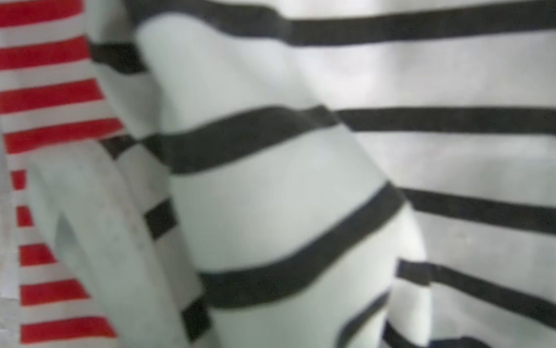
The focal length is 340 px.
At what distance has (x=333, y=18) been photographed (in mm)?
65

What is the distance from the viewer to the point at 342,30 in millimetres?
65

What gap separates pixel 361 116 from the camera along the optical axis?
0.071m

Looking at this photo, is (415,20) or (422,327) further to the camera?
(422,327)

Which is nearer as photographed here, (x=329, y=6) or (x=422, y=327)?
(x=329, y=6)

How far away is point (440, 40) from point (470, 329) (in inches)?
2.41

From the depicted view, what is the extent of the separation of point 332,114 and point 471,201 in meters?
0.032

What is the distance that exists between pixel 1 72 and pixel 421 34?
99 millimetres

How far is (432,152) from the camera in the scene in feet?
0.235

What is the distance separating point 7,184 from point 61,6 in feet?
0.234

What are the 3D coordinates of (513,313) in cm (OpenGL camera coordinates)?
(4.9, -2.7, -8.0)

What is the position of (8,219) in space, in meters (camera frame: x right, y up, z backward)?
(-0.101, -0.016, -0.120)

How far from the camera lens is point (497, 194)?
7.1 cm

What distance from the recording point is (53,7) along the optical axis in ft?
0.253

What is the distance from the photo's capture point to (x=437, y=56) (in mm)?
65

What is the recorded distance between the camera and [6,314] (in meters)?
0.136

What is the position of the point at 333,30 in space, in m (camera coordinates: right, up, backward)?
(0.010, 0.025, -0.065)

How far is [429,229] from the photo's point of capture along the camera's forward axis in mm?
78
